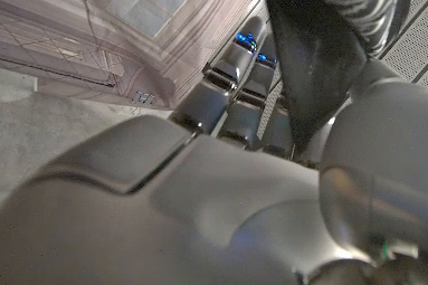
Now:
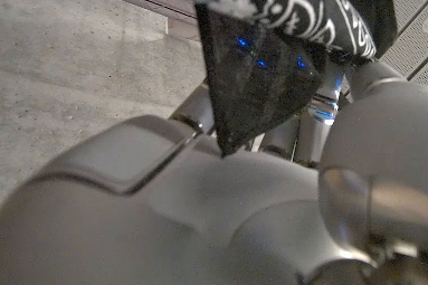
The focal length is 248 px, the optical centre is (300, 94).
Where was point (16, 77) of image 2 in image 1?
out of view
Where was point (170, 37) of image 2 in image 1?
[41, 95]
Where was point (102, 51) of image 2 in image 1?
out of view
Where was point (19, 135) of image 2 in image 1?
out of view
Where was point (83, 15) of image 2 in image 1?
out of view
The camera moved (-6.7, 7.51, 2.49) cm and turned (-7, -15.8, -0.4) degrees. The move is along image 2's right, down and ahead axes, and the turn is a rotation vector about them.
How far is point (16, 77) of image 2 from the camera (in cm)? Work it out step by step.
In image 1: out of view, so can't triangulate
Estimated depth ≈ 42.0 cm
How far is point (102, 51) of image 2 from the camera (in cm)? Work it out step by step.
In image 1: out of view, so can't triangulate
Estimated depth ≈ 58.1 cm
